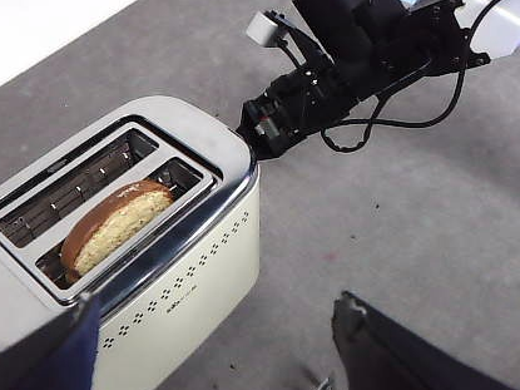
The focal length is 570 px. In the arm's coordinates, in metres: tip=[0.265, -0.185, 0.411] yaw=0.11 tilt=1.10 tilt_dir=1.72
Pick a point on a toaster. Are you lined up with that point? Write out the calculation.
Toaster: pixel (166, 287)
Where the gripper would land if lowered vertically: below the picture
Offset right in the picture ≈ -0.060 m
Offset up in the picture ≈ 0.163 m
Picture right, in the arm's axes = (cos(yaw), sin(yaw)) = (cos(0.11), sin(0.11)) = (0.994, 0.110)
Picture up, in the arm's axes = (-sin(yaw), cos(yaw)) = (-0.110, 0.994)
Move = offset right × picture right + offset up × picture up = -0.060 × (0.994, 0.110) + 0.163 × (-0.110, 0.994) = (-0.078, 0.155) m
Target = tip + move = (0.265, -0.185) + (-0.078, 0.155) = (0.187, -0.030) m
Length of the move = √((-0.078)² + 0.155²) = 0.174 m
Lined up (within 0.02 m)? 0.174 ≥ 0.02, so no
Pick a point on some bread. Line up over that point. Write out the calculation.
Bread: pixel (135, 203)
Where the gripper would land if lowered vertically: below the picture
Offset right in the picture ≈ -0.078 m
Offset up in the picture ≈ 0.212 m
Picture right, in the arm's axes = (cos(yaw), sin(yaw)) = (cos(0.11), sin(0.11)) = (0.994, 0.110)
Picture up, in the arm's axes = (-sin(yaw), cos(yaw)) = (-0.110, 0.994)
Move = offset right × picture right + offset up × picture up = -0.078 × (0.994, 0.110) + 0.212 × (-0.110, 0.994) = (-0.101, 0.202) m
Target = tip + move = (0.265, -0.185) + (-0.101, 0.202) = (0.164, 0.017) m
Length of the move = √((-0.101)² + 0.202²) = 0.226 m
Lined up already (within 0.02 m)? 0.226 ≥ 0.02, so no
